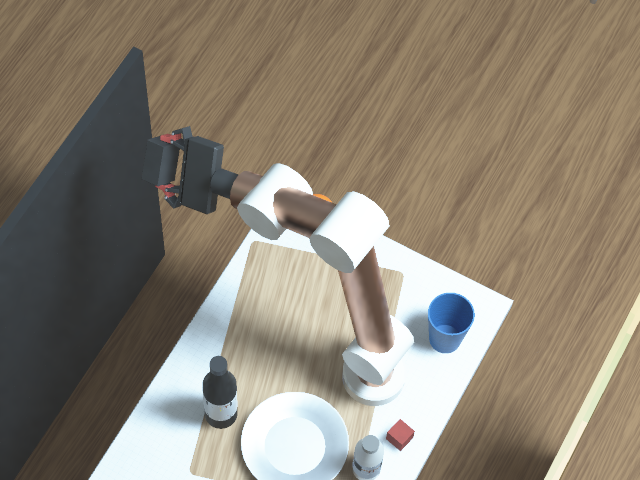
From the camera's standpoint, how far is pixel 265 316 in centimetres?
309.1

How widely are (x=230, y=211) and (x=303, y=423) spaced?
3.322 feet

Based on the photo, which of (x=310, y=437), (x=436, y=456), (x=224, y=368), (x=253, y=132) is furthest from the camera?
(x=253, y=132)

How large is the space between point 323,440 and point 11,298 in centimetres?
63.7

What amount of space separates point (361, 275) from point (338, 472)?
1.444 ft

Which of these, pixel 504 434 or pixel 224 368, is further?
pixel 504 434

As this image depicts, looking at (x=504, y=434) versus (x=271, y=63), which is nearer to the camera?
(x=504, y=434)

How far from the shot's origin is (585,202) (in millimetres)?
3948

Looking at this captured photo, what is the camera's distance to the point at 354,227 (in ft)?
8.497

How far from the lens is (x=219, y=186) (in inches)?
110.71

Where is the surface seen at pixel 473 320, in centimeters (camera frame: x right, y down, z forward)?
(27.7, 14.5, 297.7)

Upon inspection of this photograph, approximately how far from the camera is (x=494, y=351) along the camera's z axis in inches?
148.12

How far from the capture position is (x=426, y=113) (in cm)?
404.7

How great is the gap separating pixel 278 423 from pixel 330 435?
0.097 metres

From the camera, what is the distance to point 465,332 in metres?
2.975

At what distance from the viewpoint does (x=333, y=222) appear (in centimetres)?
259.7

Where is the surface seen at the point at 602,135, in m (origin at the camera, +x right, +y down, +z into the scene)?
(0.691, -0.256, 4.035)
